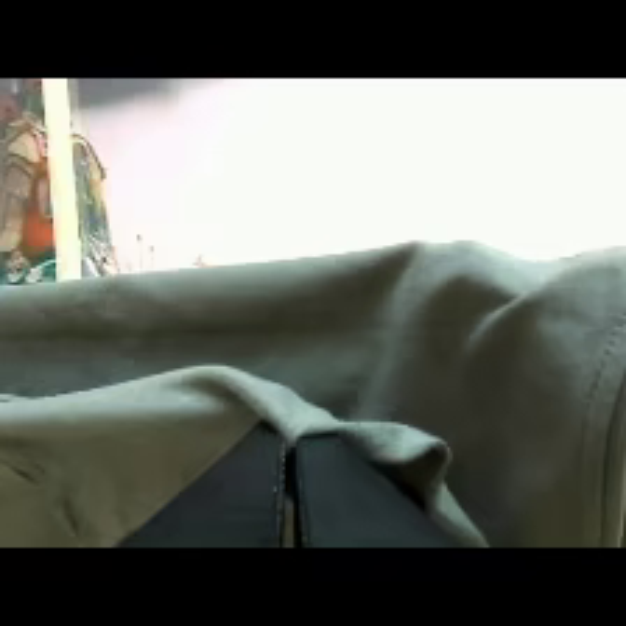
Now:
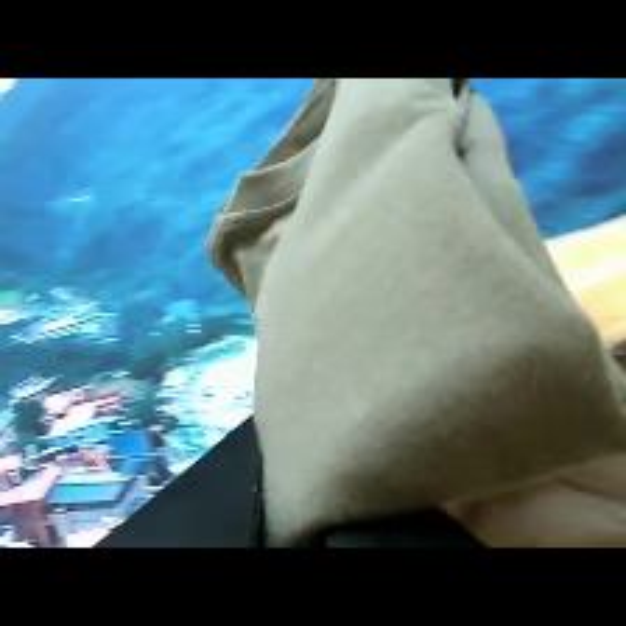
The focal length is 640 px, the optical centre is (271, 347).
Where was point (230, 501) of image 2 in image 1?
on the gripper
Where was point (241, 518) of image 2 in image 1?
on the gripper
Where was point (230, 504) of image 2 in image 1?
on the gripper
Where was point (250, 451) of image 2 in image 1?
on the gripper
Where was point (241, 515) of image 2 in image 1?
on the gripper
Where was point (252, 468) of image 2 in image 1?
on the gripper
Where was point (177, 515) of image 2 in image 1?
on the gripper
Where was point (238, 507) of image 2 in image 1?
on the gripper
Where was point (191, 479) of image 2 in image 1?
on the gripper
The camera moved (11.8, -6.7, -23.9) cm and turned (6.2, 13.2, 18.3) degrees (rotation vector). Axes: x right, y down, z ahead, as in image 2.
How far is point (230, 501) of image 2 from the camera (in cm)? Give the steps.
Match in image 1: it moves with the camera, so can't triangulate
Depth ≈ 11.2 cm
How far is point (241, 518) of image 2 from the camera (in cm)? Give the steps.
Match in image 1: it moves with the camera, so can't triangulate
Depth ≈ 10.8 cm
